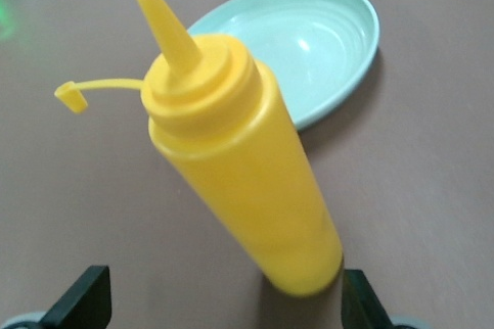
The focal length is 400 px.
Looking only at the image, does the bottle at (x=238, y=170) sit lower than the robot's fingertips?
No.

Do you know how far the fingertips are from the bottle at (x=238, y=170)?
The fingertips are 6.0 cm from the bottle at (x=238, y=170).

